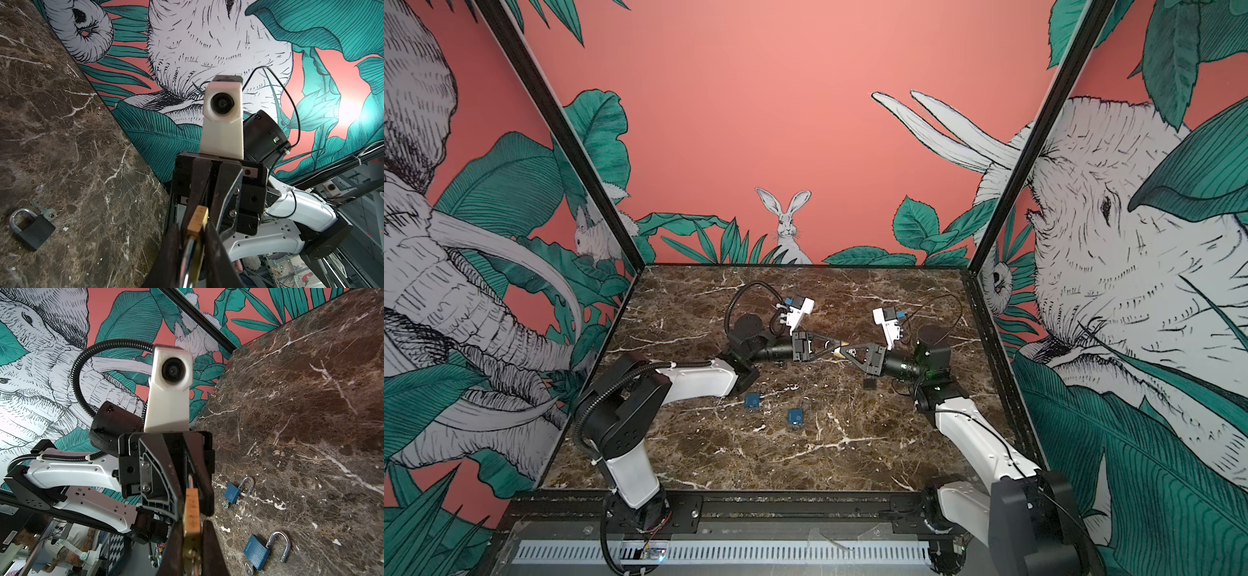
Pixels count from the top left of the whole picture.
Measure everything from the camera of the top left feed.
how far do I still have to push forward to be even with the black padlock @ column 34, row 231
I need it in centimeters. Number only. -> 7.6
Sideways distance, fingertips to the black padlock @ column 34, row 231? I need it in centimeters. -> 19.7 to the left
